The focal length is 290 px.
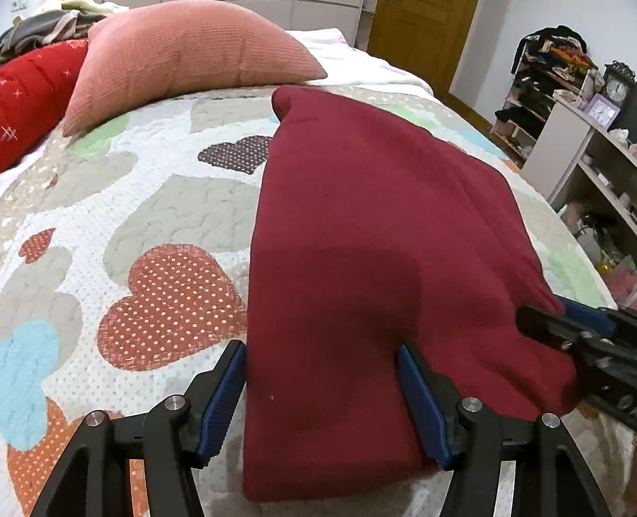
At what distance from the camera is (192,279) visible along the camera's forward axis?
16.3cm

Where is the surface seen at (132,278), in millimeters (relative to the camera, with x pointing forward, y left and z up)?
(158, 119, -11)

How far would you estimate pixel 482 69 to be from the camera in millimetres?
2015

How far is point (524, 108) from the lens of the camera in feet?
4.766

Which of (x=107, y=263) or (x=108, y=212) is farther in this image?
(x=108, y=212)

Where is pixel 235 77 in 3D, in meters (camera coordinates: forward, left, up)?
(0.373, 0.128, 0.283)

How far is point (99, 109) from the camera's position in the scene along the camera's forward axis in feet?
0.859

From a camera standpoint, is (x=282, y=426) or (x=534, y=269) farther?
(x=534, y=269)

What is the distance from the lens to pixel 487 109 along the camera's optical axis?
2109mm

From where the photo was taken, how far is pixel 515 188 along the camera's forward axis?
11.99 inches

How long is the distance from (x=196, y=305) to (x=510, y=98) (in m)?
2.372

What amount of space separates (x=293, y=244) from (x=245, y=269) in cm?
6.0

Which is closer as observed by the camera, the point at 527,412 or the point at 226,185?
the point at 527,412

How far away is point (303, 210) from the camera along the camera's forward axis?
133mm

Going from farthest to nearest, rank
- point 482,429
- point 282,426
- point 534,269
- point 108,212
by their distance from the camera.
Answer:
1. point 108,212
2. point 534,269
3. point 282,426
4. point 482,429

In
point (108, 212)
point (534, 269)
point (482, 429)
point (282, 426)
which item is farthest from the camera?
point (108, 212)

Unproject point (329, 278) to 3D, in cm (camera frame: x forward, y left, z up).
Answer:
(11.7, -0.4, -0.8)

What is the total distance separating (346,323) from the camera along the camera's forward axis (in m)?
0.111

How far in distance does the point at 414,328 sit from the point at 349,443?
55 mm

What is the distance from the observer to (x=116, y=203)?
204mm

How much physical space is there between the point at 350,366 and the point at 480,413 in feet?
0.173

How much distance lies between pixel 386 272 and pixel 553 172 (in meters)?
1.646

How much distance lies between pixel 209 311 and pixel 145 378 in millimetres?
52
